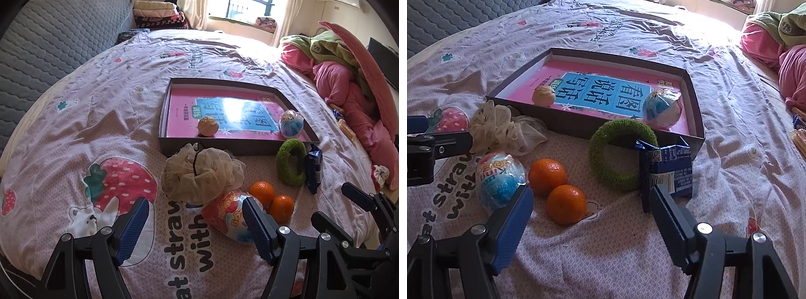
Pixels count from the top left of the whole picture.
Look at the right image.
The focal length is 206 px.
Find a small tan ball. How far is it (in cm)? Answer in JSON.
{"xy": [543, 95], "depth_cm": 28.3}
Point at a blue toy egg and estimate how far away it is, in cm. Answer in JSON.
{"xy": [662, 108], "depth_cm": 23.1}
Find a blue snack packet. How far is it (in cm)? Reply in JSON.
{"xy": [668, 171], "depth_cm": 18.1}
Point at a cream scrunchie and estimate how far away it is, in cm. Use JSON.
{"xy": [501, 129], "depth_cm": 19.7}
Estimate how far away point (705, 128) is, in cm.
28.8
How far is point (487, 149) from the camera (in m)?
0.196
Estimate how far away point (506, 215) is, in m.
0.085
